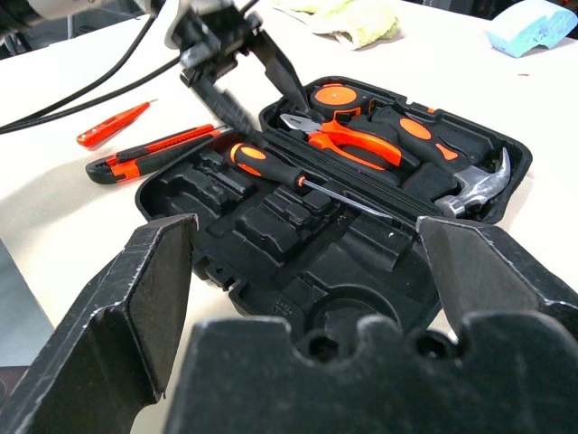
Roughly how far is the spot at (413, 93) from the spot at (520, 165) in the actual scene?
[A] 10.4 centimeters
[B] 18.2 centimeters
B
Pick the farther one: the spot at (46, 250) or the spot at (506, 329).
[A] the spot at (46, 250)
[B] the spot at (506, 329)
A
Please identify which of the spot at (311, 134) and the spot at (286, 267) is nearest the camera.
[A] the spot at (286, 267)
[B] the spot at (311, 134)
A
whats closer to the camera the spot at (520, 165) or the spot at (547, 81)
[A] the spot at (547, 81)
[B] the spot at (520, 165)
B
